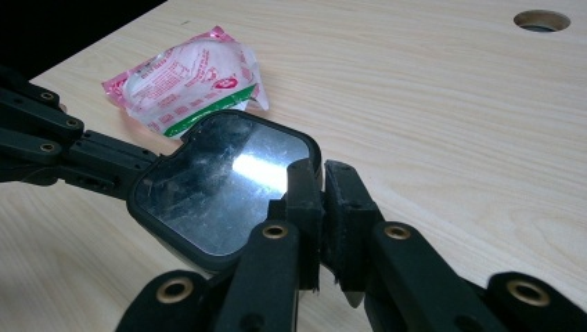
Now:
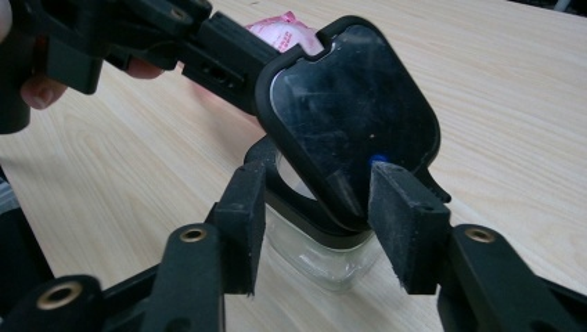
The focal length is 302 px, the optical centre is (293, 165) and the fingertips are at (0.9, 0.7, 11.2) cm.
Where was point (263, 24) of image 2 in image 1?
[183, 45]
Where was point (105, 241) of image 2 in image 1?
[28, 309]
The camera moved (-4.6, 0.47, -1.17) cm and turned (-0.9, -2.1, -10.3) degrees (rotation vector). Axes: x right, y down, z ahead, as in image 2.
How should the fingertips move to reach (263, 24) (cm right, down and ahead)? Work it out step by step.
Same point in image 1: (183, 45)
Lens distortion: small
Corrected for the turn = (183, 45) rotated by (0.9, 2.1, 10.3) degrees = (218, 24)
Parallax in x = 218 - 263 = -45 px
Pixels from centre = 218 - 293 = -75 px
Depth = (focal length × move right - pixels from centre × move ahead) / parallax = (302 × (-4.6) - (-75) × (-1.17)) / (-45) = (-1389.2 - 87.75) / (-45) = -1476.95 / (-45) = 32.8 cm
Right of the camera ≈ -3.2 cm
Down from the camera ≈ -15.5 cm
Offset = (right, down, depth) - fingertips = (-3.2, -15.5, 32.8) - (0.9, 0.7, 11.2) = (-4.1, -16.2, 21.6) cm
Would the fingertips close on that exact spot? no
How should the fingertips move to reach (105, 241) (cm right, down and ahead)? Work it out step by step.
Same point in image 1: (28, 309)
Lens distortion: small
Corrected for the turn = (28, 309) rotated by (0.9, 2.1, 10.3) degrees = (28, 252)
Parallax in x = 28 - 105 = -77 px
Pixels from centre = 28 - 293 = -265 px
Depth = (focal length × move right - pixels from centre × move ahead) / parallax = (302 × (-4.6) - (-265) × (-1.17)) / (-77) = (-1389.2 - 310.05) / (-77) = -1699.25 / (-77) = 22.1 cm
Right of the camera = (x - centre x) × depth / focal length = (105 - 293) × 22.1 / 302 = -13.8 cm
Down from the camera = (y - centre y) × depth / focal length = (241 - 165) × 22.1 / 302 = 5.6 cm
Offset = (right, down, depth) - fingertips = (-13.8, 5.6, 22.1) - (0.9, 0.7, 11.2) = (-14.7, 4.9, 10.9) cm
Would the fingertips close on that exact spot? no
